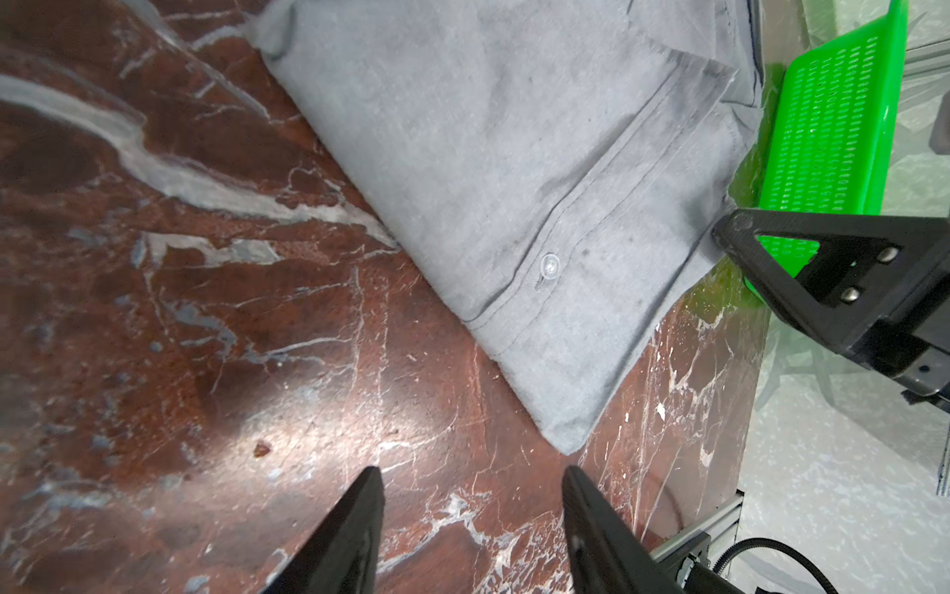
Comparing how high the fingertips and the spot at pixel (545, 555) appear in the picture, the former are higher.
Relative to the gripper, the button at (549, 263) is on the right.
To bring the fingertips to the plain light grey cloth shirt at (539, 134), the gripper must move 3.1 cm right, 8.1 cm up and 10.0 cm forward.
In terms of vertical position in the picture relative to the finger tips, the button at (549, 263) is further up.
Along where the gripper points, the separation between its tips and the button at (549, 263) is 9.1 cm.
